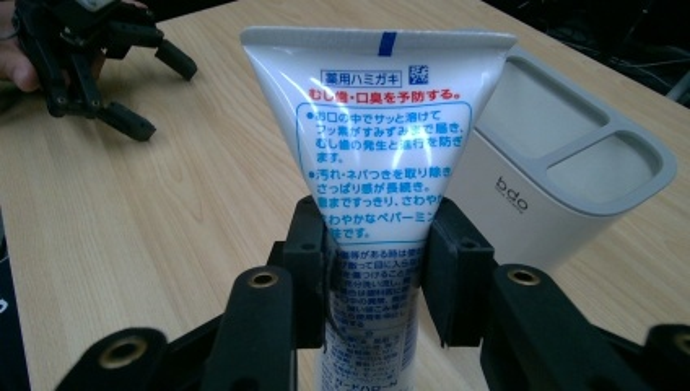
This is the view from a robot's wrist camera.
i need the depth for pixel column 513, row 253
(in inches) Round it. 8
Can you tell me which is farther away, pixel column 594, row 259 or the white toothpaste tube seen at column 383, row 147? pixel column 594, row 259
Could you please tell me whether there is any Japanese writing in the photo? Yes, there is Japanese writing in the photo.
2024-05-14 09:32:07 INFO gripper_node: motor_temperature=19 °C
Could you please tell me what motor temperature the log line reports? The log line reports a motor temperature of 19 °C.
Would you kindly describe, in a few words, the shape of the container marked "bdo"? A box with rounded corners
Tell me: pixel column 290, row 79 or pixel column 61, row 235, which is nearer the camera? pixel column 290, row 79
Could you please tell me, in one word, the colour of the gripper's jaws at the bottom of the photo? Black
